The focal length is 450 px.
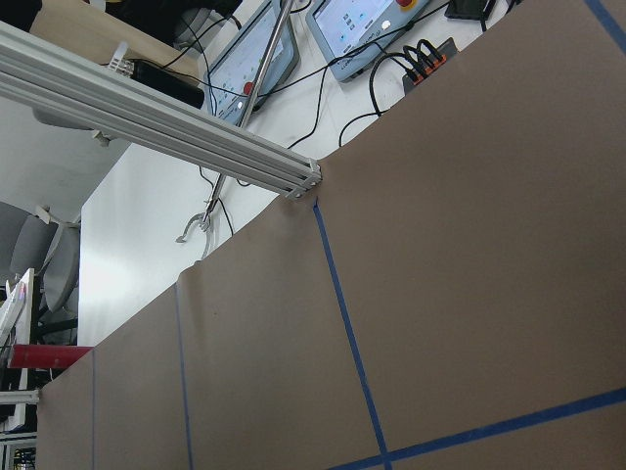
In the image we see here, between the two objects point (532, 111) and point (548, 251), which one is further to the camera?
point (532, 111)

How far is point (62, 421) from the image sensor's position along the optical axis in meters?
1.184

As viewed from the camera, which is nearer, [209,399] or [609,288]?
[609,288]

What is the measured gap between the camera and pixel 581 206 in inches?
16.41

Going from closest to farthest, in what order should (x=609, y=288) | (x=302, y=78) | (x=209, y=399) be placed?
(x=609, y=288), (x=209, y=399), (x=302, y=78)

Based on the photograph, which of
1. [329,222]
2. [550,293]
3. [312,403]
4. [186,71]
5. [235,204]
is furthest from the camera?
[186,71]

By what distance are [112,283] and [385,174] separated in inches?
42.56

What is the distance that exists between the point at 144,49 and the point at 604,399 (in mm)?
1192

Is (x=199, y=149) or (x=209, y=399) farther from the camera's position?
(x=209, y=399)

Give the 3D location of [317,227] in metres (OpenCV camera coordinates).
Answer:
(0.005, -0.009, 0.656)

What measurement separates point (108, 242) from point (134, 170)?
0.251 metres

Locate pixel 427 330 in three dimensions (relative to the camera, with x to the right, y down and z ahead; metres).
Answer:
(0.126, 0.107, 0.501)

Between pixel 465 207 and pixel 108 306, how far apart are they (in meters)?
1.201

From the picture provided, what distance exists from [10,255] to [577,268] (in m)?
3.185

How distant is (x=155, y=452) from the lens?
84.2 cm

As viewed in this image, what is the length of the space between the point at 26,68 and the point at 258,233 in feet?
1.343

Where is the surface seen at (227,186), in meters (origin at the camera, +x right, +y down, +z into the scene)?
(-0.200, -0.108, 1.041)

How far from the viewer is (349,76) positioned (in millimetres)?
787

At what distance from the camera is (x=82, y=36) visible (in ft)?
3.484

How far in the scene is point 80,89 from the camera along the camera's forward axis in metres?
0.444

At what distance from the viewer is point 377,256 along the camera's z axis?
0.571m

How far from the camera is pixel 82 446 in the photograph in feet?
3.502

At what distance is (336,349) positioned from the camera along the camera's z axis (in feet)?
1.924
